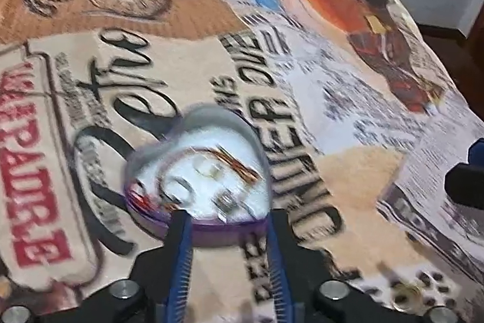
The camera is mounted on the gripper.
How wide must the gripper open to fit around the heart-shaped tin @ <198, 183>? 9.8 centimeters.
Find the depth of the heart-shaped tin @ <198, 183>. 24.0 centimeters.
